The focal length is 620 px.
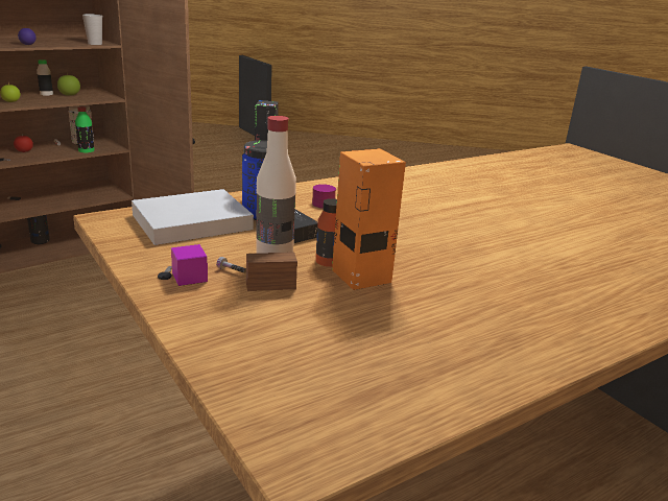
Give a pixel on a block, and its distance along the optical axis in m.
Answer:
[271,271], 0.900 m

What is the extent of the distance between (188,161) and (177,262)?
1.482 meters

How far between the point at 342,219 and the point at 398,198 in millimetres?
89

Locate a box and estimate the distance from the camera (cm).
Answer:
(191,216), 107.0 cm

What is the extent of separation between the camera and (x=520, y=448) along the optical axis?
5.423 feet

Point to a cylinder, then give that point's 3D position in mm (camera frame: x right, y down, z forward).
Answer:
(323,194), at (-22, -110, 1217)

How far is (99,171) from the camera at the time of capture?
2.707 metres

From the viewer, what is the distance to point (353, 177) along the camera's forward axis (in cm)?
87.8

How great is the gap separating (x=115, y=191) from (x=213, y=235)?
1.708 metres

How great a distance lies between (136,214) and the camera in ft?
3.630

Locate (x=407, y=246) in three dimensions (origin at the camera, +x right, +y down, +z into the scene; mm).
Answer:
(129, -6, 1086)

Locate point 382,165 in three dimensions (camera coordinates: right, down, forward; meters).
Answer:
(0.067, -0.118, 0.860)

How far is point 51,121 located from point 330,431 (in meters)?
2.293

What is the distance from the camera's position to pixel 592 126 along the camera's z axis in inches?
69.69

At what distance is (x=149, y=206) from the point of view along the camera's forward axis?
1101mm

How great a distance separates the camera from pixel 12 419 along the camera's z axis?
64.17 inches

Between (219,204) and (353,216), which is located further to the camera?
(219,204)

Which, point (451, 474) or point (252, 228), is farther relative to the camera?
point (451, 474)

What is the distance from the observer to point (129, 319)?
210.1 centimetres

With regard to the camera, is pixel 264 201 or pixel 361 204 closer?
pixel 361 204
